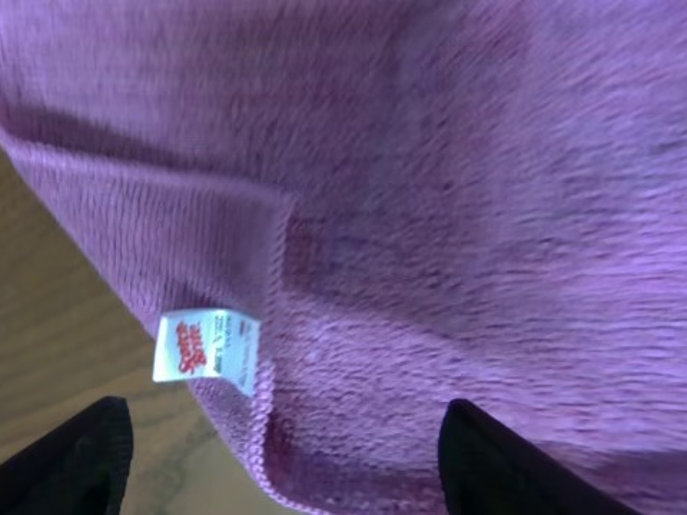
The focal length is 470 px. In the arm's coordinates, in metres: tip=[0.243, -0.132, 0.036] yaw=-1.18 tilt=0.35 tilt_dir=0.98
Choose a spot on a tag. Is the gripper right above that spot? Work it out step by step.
Tag: at (206, 336)
Going straight down, the gripper lands at: (308, 346)
Gap right in the image ≈ -0.027 m
Gap up in the image ≈ 0.005 m
Image right, in the arm's axes = (cos(yaw), sin(yaw)) = (cos(-1.18), sin(-1.18)) = (0.381, -0.925)
Image up, in the arm's axes = (-sin(yaw), cos(yaw)) = (0.925, 0.381)
Move = gap right * image right + gap up * image up = -0.027 * (0.381, -0.925) + 0.005 * (0.925, 0.381) = (-0.006, 0.027) m
Goal = tip + move = (0.243, -0.132) + (-0.006, 0.027) = (0.237, -0.105) m
Distance to move = sqrt((-0.006)^2 + 0.027^2) = 0.028 m
Lined up (within 0.02 m)? 0.028 >= 0.02, so no
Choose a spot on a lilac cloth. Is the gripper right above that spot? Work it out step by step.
Lilac cloth: at (422, 178)
Going straight down, the gripper lands at: (308, 346)
Gap right in the image ≈ 0.030 m
Gap up in the image ≈ 0.049 m
Image right, in the arm's axes = (cos(yaw), sin(yaw)) = (cos(-1.18), sin(-1.18)) = (0.381, -0.925)
Image up, in the arm's axes = (-sin(yaw), cos(yaw)) = (0.925, 0.381)
Move = gap right * image right + gap up * image up = 0.030 * (0.381, -0.925) + 0.049 * (0.925, 0.381) = (0.057, -0.009) m
Goal = tip + move = (0.243, -0.132) + (0.057, -0.009) = (0.300, -0.141) m
Distance to move = sqrt(0.057^2 + (-0.009)^2) = 0.058 m
Lined up (within 0.02 m)? 0.058 >= 0.02, so no
